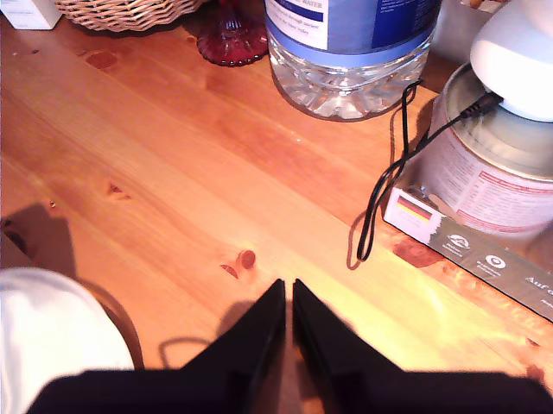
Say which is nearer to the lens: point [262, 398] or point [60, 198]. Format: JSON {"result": "point [262, 398]"}
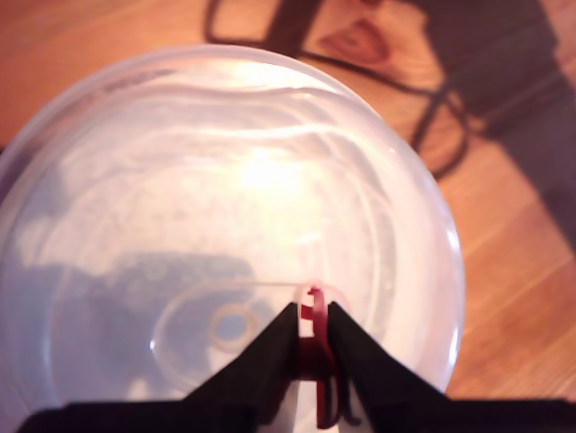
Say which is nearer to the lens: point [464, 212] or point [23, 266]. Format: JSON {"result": "point [23, 266]"}
